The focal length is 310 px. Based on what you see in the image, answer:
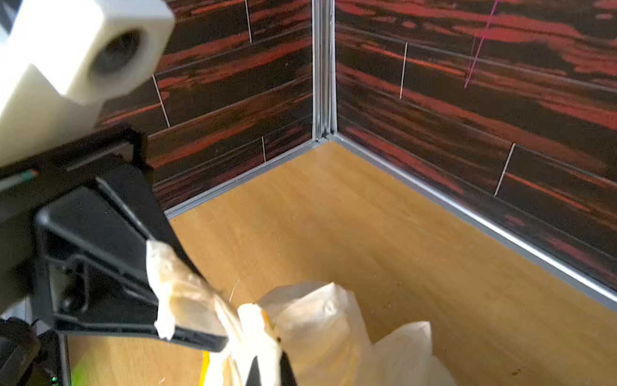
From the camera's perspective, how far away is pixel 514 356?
18.20 inches

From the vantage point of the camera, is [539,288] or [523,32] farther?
[539,288]

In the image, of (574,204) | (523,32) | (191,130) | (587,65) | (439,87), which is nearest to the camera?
(587,65)

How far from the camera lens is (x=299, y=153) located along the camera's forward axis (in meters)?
0.879

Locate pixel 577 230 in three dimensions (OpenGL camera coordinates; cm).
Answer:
(40.2, -5.3, -54.7)

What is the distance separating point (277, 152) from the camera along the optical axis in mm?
895

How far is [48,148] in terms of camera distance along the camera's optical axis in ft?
0.376

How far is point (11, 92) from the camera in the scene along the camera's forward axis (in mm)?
79

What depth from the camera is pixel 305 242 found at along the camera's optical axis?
61.2 centimetres

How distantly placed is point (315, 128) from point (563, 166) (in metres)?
0.556

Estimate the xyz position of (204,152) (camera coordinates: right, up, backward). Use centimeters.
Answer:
(-25.9, 9.5, -74.6)

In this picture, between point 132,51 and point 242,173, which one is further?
point 242,173

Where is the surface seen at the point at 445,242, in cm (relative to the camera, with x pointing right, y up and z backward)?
(23.9, -8.3, -60.9)

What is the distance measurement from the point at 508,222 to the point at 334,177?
0.334 meters

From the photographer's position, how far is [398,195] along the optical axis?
0.708m

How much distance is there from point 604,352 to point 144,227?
593mm

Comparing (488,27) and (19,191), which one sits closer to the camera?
(19,191)

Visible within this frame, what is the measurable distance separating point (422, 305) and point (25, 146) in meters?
0.528

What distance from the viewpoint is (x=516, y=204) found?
606mm

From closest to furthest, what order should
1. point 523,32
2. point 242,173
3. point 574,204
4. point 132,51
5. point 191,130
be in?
point 132,51, point 523,32, point 574,204, point 191,130, point 242,173

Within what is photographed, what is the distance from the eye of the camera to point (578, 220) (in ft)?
1.770

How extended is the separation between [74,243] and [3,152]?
0.039 metres

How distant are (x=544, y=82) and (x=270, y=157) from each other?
1.938 feet
